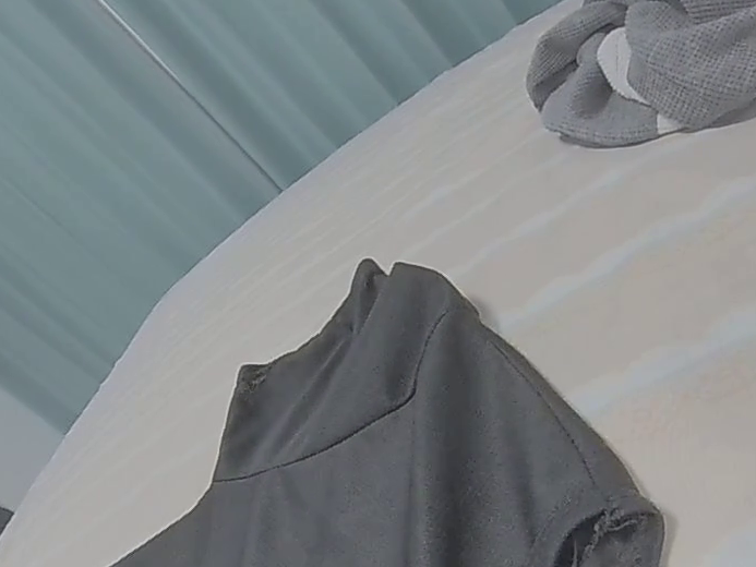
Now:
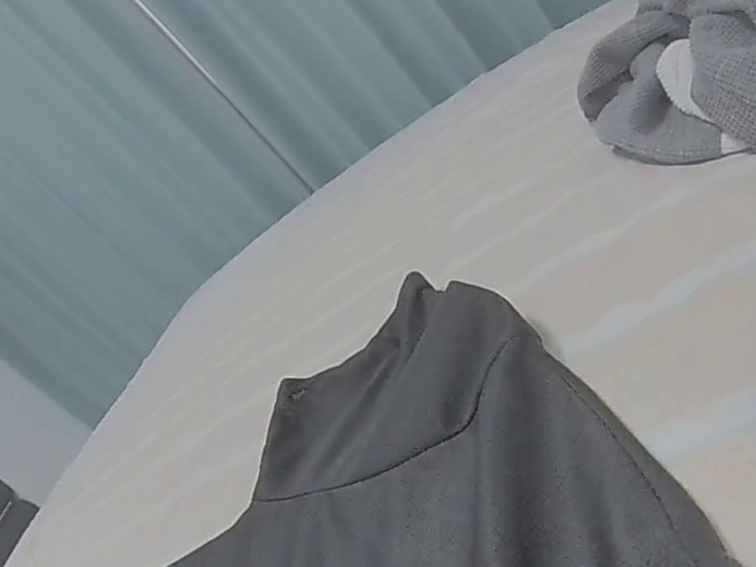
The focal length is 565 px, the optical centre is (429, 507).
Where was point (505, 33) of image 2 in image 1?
[472, 33]
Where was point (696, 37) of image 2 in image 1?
[632, 23]
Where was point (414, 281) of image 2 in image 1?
[365, 267]
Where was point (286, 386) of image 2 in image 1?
[245, 372]
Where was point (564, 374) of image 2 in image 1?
[497, 342]
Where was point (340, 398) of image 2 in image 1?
[297, 381]
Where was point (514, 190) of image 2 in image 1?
[466, 179]
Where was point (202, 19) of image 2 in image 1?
[169, 21]
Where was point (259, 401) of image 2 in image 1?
[221, 390]
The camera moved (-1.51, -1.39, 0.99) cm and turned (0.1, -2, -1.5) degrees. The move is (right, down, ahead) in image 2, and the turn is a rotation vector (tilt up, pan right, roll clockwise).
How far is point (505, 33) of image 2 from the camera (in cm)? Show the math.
In image 1: (472, 33)
Lens distortion: too large to triangulate
Depth by eye ≈ 110.0 cm
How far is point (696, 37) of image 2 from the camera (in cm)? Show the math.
In image 1: (632, 23)
Lens distortion: too large to triangulate
Depth by eye ≈ 23.2 cm
